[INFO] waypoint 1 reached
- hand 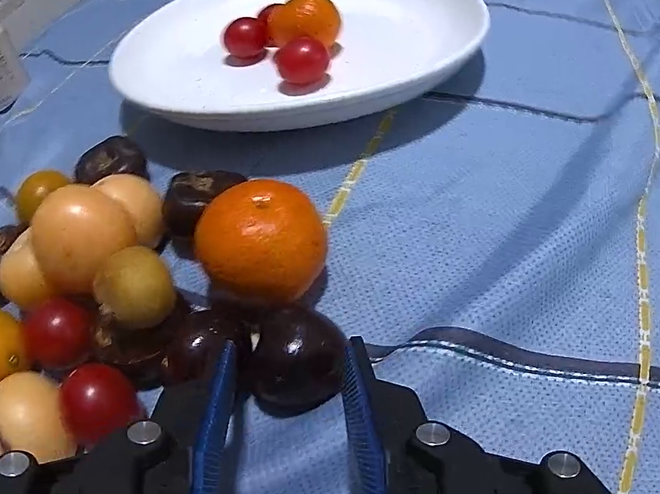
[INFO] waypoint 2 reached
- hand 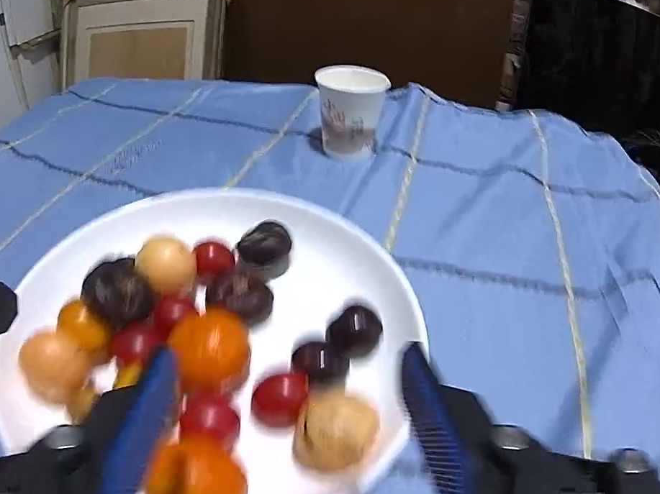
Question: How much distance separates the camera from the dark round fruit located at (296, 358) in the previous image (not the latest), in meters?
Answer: 0.125

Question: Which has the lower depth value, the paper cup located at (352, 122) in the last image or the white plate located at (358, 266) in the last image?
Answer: white plate

